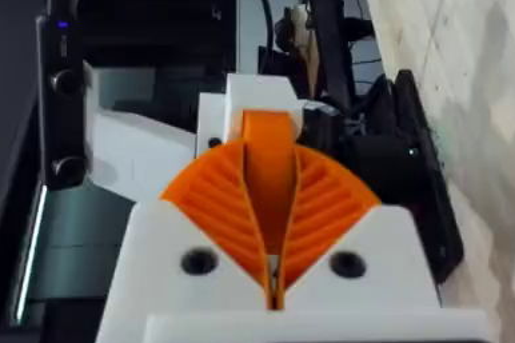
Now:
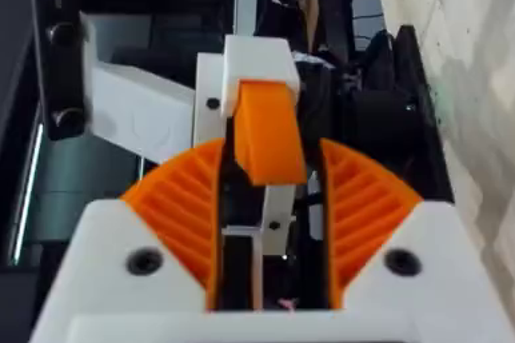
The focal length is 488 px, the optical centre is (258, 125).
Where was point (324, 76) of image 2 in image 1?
[325, 120]
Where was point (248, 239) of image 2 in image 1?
hidden
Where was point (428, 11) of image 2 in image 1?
[424, 54]
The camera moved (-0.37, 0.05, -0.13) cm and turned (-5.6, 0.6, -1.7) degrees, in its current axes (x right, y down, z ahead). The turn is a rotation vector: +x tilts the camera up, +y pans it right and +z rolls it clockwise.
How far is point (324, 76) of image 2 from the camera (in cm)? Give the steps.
In image 1: (325, 120)
Lens distortion: small
Without the rotation = (325, 120) rotated by (5.6, -0.6, 1.7) degrees = (321, 74)
Disparity in x = 321 - 324 = -3 px, too small to triangulate
Estimated depth ≈ 36.8 cm
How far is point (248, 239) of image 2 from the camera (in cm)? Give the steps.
In image 1: hidden, so can't triangulate
Estimated depth ≈ 29.9 cm
